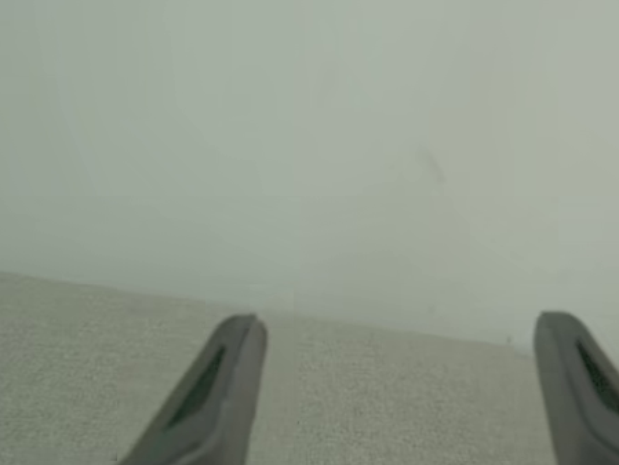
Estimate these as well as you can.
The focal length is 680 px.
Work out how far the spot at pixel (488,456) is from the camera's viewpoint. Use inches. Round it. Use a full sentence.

The range from the camera to the spot at pixel (488,456) is 13 in.

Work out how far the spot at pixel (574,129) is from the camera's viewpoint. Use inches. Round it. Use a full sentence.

The range from the camera to the spot at pixel (574,129) is 24 in.

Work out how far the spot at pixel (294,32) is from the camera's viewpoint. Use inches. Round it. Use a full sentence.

The range from the camera to the spot at pixel (294,32) is 23 in.

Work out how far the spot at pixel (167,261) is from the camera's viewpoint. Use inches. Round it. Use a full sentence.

The range from the camera to the spot at pixel (167,261) is 26 in.

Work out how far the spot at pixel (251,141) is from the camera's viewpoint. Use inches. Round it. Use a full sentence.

The range from the camera to the spot at pixel (251,141) is 24 in.

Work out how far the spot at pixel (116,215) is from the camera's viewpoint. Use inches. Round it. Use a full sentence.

The range from the camera to the spot at pixel (116,215) is 25 in.

